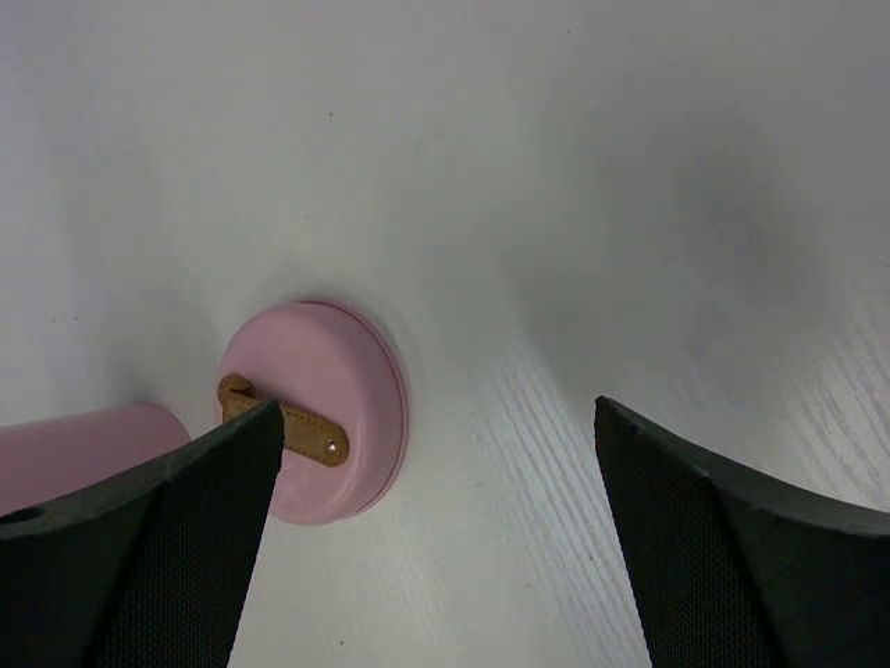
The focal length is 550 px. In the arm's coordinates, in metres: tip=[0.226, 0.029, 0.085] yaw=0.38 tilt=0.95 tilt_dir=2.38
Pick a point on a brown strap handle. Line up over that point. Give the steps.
Brown strap handle: pixel (313, 437)
Where the gripper would land: (529, 382)
Offset right in the picture ≈ -0.089 m
Offset up in the picture ≈ -0.025 m
Picture right, in the arm's axes = (cos(yaw), sin(yaw)) = (cos(0.38), sin(0.38)) = (0.929, 0.371)
Picture up, in the arm's axes = (-sin(yaw), cos(yaw)) = (-0.371, 0.929)
Move = offset right · picture right + offset up · picture up = -0.089 · (0.929, 0.371) + (-0.025) · (-0.371, 0.929) = (-0.073, -0.056) m
Target = tip + move = (0.226, 0.029) + (-0.073, -0.056) = (0.153, -0.027) m
Distance to move = √((-0.073)² + (-0.056)²) = 0.092 m
Lined up before moving (within 0.02 m)? 0.092 ≥ 0.02, so no
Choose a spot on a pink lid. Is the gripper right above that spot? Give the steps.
Pink lid: pixel (313, 355)
Where the gripper would land: (529, 382)
Offset right in the picture ≈ -0.091 m
Offset up in the picture ≈ 0.010 m
Picture right, in the arm's axes = (cos(yaw), sin(yaw)) = (cos(0.38), sin(0.38)) = (0.929, 0.371)
Picture up, in the arm's axes = (-sin(yaw), cos(yaw)) = (-0.371, 0.929)
Move = offset right · picture right + offset up · picture up = -0.091 · (0.929, 0.371) + 0.010 · (-0.371, 0.929) = (-0.088, -0.024) m
Target = tip + move = (0.226, 0.029) + (-0.088, -0.024) = (0.138, 0.005) m
Distance to move = √((-0.088)² + (-0.024)²) = 0.091 m
Lined up (within 0.02 m)? 0.091 ≥ 0.02, so no
